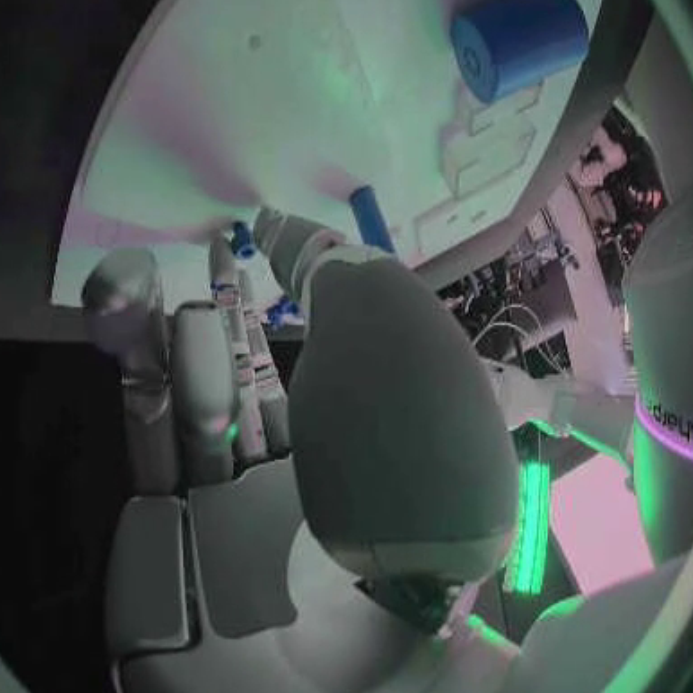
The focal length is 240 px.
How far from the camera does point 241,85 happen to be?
0.059 meters

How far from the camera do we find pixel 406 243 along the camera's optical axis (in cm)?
25.2

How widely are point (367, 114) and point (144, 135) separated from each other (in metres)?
0.097

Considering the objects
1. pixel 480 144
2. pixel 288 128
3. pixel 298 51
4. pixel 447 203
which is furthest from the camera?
pixel 447 203

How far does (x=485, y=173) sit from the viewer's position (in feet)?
0.477

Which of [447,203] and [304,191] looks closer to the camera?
[304,191]

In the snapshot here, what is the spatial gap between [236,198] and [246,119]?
0.041 m

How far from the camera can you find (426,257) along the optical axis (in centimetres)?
33.5

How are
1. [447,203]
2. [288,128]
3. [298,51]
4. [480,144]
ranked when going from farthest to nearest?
1. [447,203]
2. [480,144]
3. [288,128]
4. [298,51]

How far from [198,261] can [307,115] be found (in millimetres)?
109

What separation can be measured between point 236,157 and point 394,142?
0.086 meters

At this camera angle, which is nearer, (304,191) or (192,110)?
(192,110)

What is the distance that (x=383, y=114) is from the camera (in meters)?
0.095

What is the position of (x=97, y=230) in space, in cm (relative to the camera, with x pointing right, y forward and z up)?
(-12.6, 7.4, 4.5)

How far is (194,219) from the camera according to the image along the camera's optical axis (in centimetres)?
10.6

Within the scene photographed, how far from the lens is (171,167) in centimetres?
7.2

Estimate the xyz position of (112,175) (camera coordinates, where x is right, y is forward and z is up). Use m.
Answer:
(-0.094, 0.057, 0.055)

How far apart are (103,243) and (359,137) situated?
0.489ft

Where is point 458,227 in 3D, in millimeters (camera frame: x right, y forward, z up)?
(139, 263, 111)

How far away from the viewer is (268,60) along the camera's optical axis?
0.183ft

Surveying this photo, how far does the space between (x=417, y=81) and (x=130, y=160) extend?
5.11 inches

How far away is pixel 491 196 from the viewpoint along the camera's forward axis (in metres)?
0.220
